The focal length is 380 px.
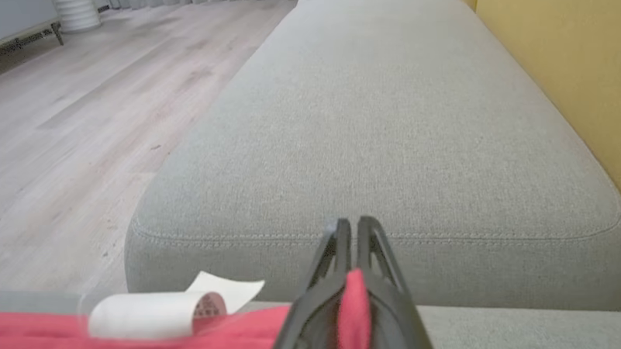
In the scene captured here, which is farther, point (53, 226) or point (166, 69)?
point (166, 69)

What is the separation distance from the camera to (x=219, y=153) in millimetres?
472

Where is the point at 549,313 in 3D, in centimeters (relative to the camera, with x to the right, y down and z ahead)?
(16.9, 9.9, 25.0)

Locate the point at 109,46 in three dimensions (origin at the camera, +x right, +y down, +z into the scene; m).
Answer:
(-1.178, -0.749, 2.423)

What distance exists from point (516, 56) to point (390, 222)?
61.4 centimetres

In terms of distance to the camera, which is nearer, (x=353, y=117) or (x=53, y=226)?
(x=353, y=117)

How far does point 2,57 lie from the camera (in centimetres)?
248.7

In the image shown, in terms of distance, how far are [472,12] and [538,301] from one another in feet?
2.75

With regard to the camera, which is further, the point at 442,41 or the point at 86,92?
the point at 86,92

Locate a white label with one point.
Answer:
[163,313]

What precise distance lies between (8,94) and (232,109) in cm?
187.5

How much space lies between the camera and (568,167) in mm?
384

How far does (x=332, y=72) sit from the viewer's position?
625mm

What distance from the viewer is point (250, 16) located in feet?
9.01

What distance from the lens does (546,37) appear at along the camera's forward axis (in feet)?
2.06

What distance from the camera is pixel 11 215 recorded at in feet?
3.48

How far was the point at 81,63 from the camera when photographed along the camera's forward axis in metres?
2.19
